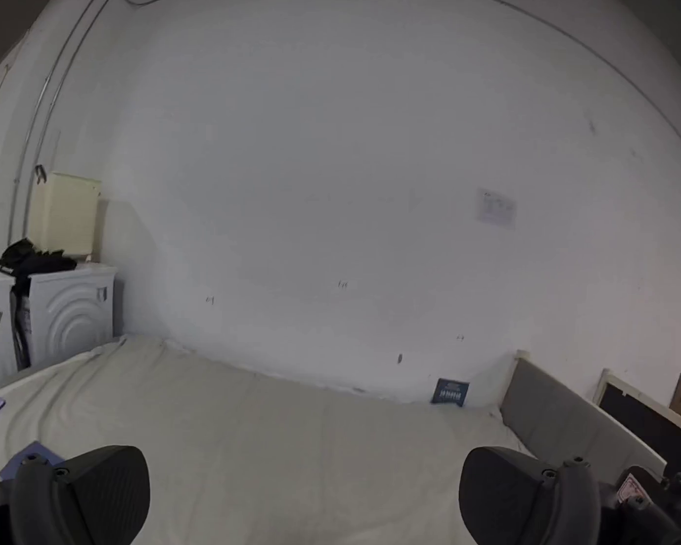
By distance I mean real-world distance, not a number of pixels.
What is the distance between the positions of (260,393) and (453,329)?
92.6 cm

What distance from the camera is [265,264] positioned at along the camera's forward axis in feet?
4.201

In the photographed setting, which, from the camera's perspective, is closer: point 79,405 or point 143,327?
point 79,405

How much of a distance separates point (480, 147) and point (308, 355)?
53.01 inches

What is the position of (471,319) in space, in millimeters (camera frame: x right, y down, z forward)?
(643, 207, 1260)

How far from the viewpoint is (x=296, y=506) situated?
0.473m

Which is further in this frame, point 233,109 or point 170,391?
point 233,109

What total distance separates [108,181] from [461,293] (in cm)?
212.6

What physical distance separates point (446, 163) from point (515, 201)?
0.404m

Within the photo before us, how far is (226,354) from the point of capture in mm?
1293

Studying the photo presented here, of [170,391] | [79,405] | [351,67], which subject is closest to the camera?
[79,405]

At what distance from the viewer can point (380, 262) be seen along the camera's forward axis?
49.85 inches

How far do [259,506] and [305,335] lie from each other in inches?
33.94

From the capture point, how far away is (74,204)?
1009 millimetres

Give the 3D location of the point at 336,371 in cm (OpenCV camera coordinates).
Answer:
(-1.3, 46.8, 127.6)

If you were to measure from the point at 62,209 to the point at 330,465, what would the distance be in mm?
1690

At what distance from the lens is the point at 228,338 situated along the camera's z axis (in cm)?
129.2

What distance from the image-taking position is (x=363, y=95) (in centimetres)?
123.7

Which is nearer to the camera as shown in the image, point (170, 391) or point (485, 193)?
point (170, 391)

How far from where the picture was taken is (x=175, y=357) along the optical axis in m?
1.050

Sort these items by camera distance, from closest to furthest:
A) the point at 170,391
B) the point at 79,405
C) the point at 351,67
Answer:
the point at 79,405, the point at 170,391, the point at 351,67

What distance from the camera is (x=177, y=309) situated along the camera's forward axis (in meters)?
1.306

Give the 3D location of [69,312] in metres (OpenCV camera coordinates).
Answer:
(-1.251, 0.140, 0.866)
